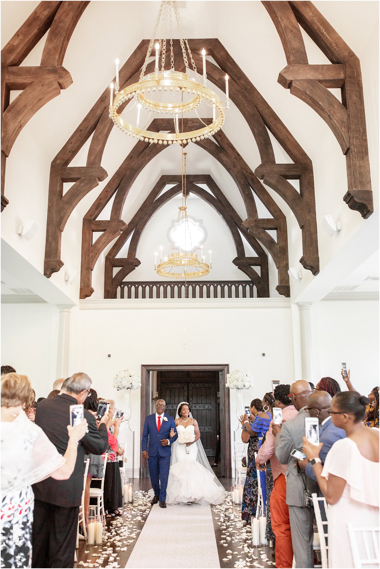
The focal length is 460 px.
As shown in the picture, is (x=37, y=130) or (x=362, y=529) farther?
(x=37, y=130)

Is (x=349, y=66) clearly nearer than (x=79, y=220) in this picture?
Yes

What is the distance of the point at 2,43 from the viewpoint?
18.2 feet

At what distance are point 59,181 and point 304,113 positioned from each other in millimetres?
4285

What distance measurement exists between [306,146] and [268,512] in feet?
18.8

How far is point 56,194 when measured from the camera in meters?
8.05

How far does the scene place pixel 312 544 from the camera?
365cm

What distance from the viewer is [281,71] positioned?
17.8 ft

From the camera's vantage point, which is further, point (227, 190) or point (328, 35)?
point (227, 190)

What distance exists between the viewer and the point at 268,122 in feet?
26.4

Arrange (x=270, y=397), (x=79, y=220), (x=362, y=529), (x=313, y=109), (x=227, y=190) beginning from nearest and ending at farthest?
(x=362, y=529) → (x=270, y=397) → (x=313, y=109) → (x=79, y=220) → (x=227, y=190)

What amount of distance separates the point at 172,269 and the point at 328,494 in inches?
409

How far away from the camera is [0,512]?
8.73 feet

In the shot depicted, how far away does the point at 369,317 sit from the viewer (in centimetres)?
1027

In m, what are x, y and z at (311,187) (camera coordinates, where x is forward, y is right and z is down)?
(8.00, 2.11, -1.69)

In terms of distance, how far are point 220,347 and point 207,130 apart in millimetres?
6115

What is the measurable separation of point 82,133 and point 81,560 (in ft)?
21.4

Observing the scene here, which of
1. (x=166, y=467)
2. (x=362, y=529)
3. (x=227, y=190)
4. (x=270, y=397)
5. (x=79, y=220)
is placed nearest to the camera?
(x=362, y=529)

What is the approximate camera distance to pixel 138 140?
992 cm

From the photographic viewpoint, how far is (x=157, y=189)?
40.4 ft

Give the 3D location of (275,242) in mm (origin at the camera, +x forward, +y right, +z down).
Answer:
(10180, 1897, -931)

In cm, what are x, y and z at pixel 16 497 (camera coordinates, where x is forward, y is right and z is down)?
(268, -101, 124)

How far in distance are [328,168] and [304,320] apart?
385 cm
